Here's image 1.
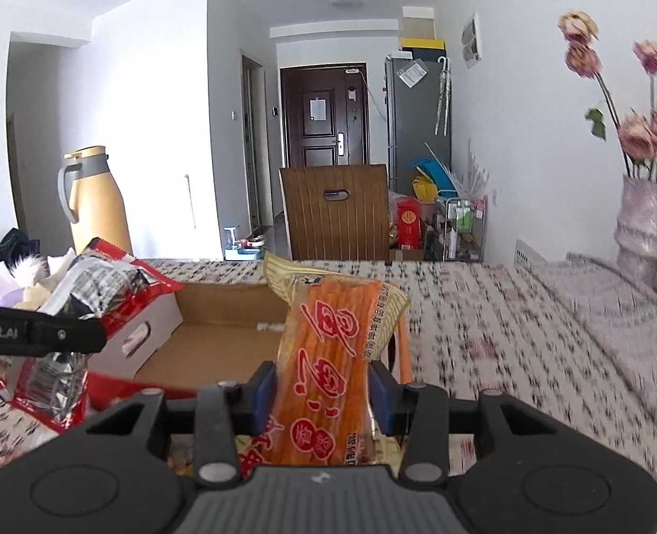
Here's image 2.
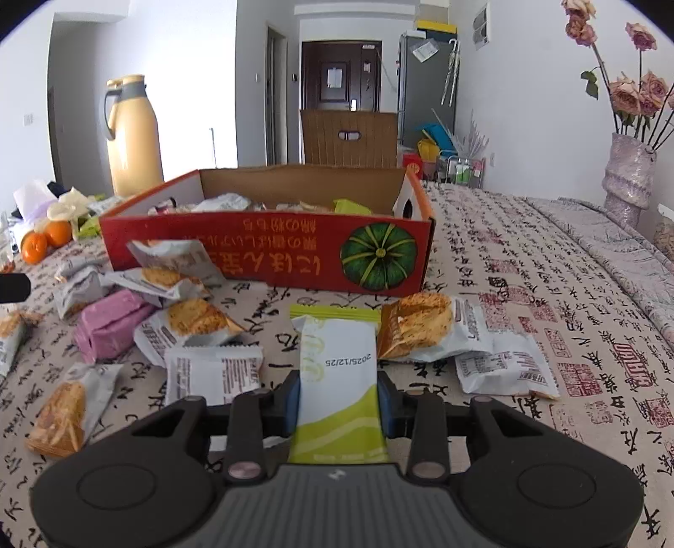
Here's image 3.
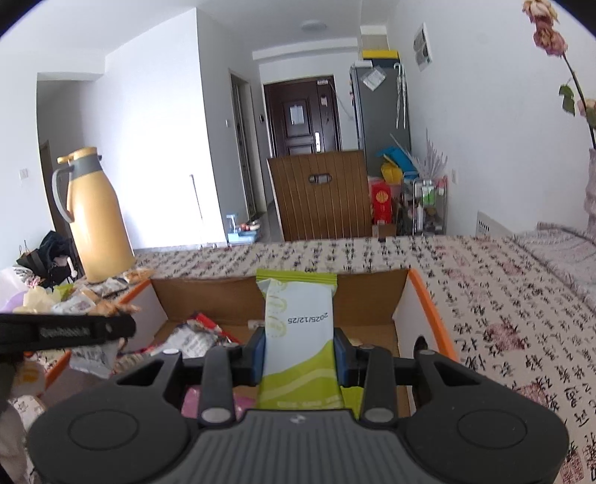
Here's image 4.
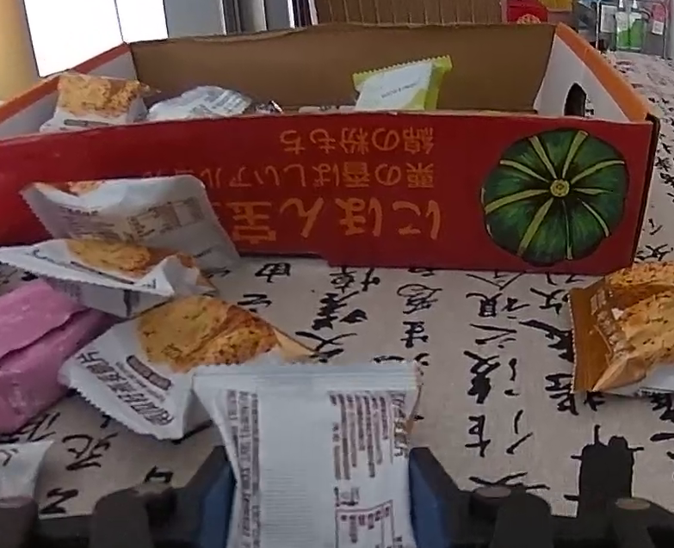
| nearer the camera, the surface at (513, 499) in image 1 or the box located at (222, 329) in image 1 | the surface at (513, 499) in image 1 |
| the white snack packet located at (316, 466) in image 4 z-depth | 11.8 cm |
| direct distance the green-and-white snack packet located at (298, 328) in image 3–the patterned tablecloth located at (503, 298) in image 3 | 33.7 cm |
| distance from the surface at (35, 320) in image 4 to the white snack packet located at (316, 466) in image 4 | 14.7 cm |
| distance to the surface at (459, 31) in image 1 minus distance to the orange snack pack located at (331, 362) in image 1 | 194.6 cm |
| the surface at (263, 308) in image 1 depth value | 48.3 cm |
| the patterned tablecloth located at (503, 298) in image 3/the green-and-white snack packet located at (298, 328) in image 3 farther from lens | the patterned tablecloth |
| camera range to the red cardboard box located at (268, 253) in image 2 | 24.9 cm |
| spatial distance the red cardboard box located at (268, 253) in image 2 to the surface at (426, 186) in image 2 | 50.2 cm |
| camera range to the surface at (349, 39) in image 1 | 405.4 cm |
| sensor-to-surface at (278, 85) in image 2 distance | 327.0 cm |
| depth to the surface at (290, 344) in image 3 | 12.0 cm |
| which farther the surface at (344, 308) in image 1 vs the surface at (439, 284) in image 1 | the surface at (439, 284) in image 1 |
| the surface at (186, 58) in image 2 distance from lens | 197.2 cm |
